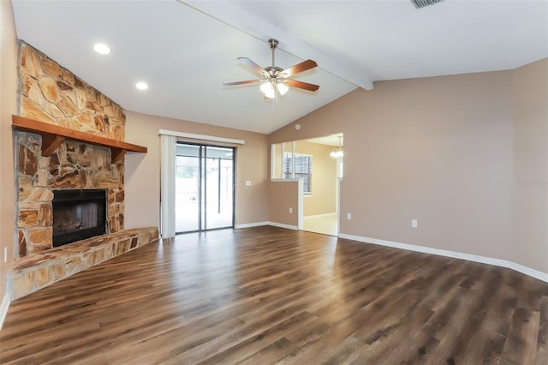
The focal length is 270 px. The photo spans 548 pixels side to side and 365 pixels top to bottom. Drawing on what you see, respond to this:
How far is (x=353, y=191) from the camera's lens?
18.0ft

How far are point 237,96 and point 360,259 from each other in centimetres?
359

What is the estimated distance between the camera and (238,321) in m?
2.23

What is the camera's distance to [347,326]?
2.17 meters

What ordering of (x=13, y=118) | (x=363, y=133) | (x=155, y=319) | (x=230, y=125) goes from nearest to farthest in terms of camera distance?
(x=155, y=319), (x=13, y=118), (x=363, y=133), (x=230, y=125)

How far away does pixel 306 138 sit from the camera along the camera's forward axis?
21.2 ft

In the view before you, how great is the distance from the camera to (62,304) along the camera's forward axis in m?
2.53

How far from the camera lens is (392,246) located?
16.0 ft

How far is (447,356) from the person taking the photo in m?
1.83

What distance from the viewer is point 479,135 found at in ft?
13.1

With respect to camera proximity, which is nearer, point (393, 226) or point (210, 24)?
point (210, 24)

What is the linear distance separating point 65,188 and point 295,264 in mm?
3435

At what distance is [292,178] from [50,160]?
4864 millimetres

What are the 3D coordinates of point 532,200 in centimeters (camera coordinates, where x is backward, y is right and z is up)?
(-345, 335, -23)

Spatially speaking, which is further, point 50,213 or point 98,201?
point 98,201

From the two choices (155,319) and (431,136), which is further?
(431,136)

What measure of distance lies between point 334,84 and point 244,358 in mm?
4756

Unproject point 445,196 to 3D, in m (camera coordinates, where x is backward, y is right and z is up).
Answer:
(-4.31, 2.78, -0.23)

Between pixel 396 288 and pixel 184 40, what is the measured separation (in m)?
3.88

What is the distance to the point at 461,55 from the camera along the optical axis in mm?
3492

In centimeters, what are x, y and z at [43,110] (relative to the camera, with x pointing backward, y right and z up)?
(-338, -293, 92)

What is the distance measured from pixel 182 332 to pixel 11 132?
2.68m

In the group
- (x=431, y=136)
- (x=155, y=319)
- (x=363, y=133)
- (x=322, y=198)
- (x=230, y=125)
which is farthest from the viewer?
(x=322, y=198)
